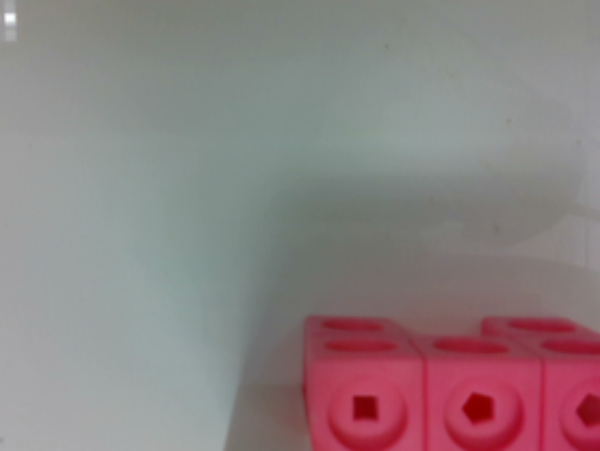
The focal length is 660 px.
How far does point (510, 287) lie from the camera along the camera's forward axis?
148 mm

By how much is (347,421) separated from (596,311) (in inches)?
2.84

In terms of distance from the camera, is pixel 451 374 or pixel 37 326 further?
pixel 37 326

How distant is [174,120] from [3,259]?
48mm

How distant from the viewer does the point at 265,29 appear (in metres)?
0.144

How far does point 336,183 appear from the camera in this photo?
146 mm

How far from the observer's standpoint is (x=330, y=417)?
0.107 metres

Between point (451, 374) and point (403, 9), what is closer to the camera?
point (451, 374)

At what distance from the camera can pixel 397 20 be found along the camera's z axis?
14.5 centimetres

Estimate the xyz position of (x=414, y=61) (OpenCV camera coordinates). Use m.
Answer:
(0.025, -0.035, 0.145)

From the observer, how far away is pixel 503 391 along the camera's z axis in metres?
0.107

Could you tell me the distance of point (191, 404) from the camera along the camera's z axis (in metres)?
0.147

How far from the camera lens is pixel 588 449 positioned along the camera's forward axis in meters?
0.109

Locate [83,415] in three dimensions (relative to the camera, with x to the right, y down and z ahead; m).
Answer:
(-0.048, 0.042, 0.147)

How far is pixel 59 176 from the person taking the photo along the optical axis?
145 mm

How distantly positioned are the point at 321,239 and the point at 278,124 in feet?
0.088

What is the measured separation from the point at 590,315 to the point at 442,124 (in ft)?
0.174

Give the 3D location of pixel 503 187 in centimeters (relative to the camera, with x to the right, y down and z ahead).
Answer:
(4.5, -0.8, 14.7)

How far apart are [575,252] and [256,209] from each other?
70 mm

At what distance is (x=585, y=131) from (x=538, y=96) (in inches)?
0.51
